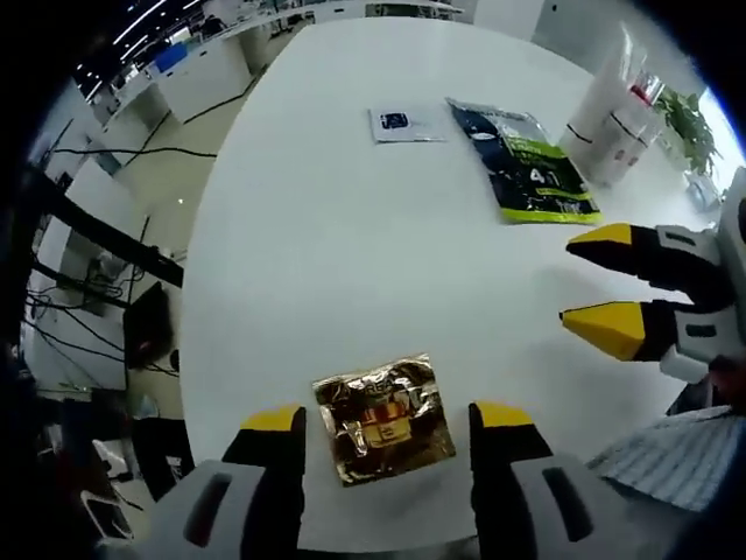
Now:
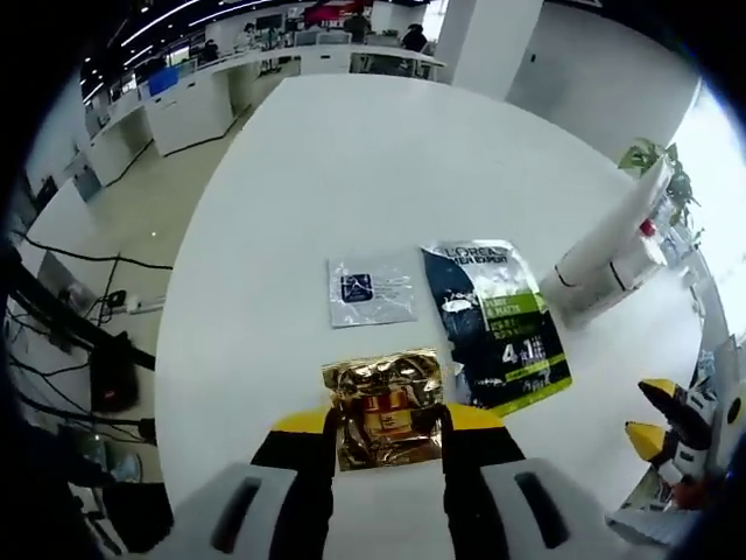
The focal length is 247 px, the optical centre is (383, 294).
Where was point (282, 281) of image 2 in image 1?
[328, 123]
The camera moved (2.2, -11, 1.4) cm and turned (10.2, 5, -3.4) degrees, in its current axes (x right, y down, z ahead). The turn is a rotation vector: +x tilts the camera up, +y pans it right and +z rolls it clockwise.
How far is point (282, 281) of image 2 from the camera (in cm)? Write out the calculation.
In image 1: (328, 123)
Lens distortion: too large to triangulate
Estimated depth: about 18.1 cm
